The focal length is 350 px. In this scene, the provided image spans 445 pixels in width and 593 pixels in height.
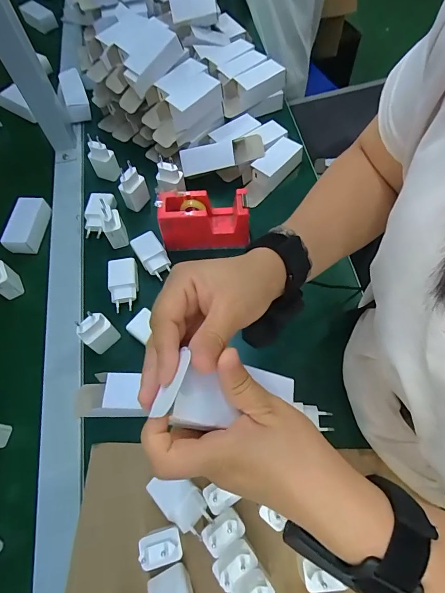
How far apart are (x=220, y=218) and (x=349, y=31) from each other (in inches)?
53.58

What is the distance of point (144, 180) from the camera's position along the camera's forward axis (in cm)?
55.9

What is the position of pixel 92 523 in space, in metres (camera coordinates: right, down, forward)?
(-0.154, 0.268, 0.408)

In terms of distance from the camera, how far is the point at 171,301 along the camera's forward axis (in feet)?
0.71

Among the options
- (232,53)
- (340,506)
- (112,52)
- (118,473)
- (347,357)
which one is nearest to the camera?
(340,506)

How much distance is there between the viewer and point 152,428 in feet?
0.64

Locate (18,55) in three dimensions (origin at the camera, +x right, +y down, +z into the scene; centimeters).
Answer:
(-31.8, -37.6, 54.6)

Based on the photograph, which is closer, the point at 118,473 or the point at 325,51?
the point at 118,473

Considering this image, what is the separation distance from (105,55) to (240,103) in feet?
0.79

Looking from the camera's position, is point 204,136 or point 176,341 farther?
point 204,136

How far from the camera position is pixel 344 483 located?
192 millimetres

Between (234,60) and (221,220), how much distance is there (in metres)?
0.34

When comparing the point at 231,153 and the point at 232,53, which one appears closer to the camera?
the point at 231,153

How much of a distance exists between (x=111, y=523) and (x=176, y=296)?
13.80 inches

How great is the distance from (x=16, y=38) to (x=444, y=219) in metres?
0.65

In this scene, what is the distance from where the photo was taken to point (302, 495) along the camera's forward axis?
7.58 inches

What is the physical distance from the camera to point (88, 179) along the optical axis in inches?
25.04

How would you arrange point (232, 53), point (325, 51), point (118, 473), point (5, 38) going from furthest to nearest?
point (325, 51) > point (232, 53) > point (5, 38) > point (118, 473)

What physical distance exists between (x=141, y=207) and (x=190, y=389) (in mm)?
447

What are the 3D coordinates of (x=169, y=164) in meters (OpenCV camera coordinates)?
(-0.081, -0.203, 0.534)

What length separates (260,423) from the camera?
201mm

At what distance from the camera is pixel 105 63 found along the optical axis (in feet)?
1.96

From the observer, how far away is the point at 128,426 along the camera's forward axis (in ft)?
1.41
